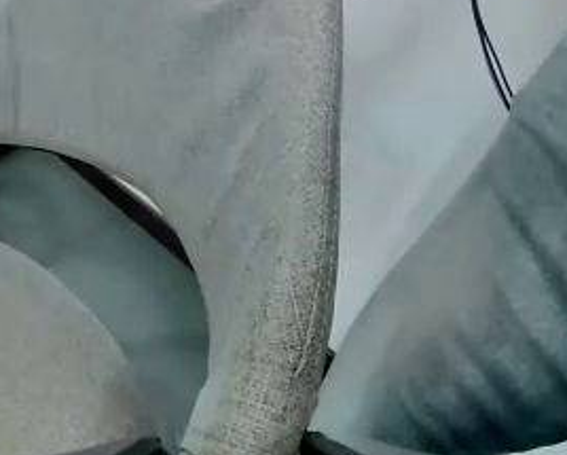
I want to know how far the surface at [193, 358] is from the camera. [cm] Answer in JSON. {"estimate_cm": 69.8}
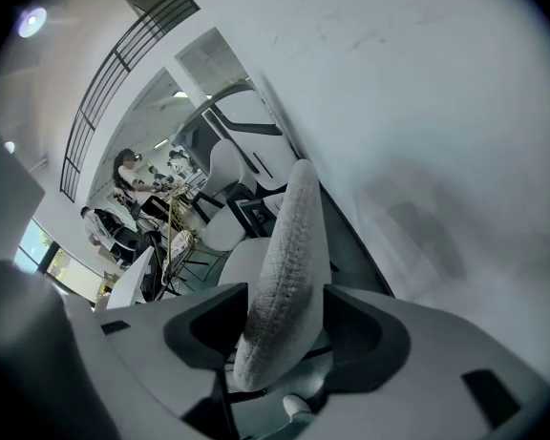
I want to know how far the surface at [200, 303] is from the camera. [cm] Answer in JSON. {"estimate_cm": 6.4}
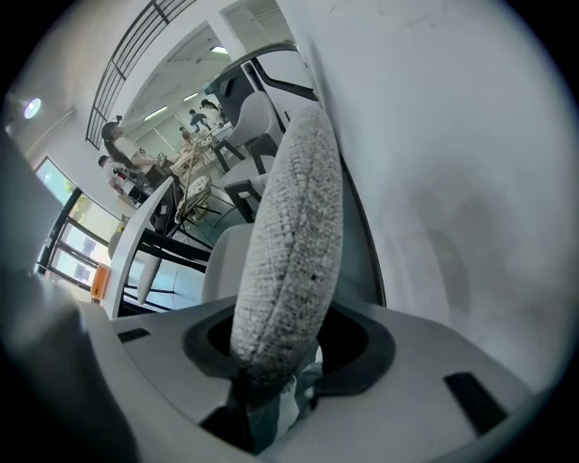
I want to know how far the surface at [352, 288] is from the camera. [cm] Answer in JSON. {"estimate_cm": 67.1}
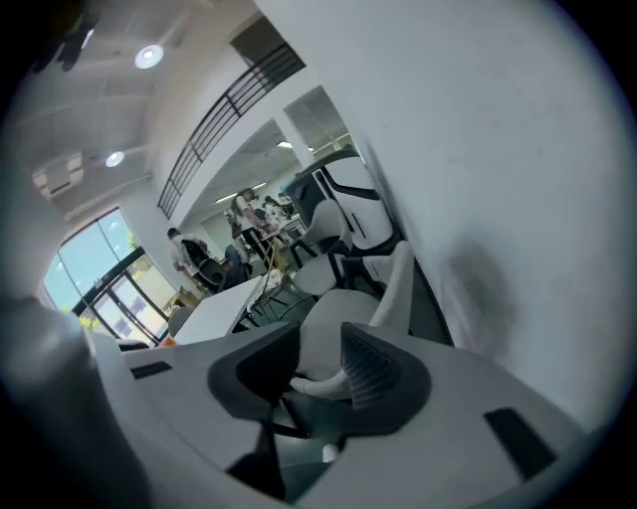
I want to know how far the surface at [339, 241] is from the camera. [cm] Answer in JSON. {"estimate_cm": 80.8}
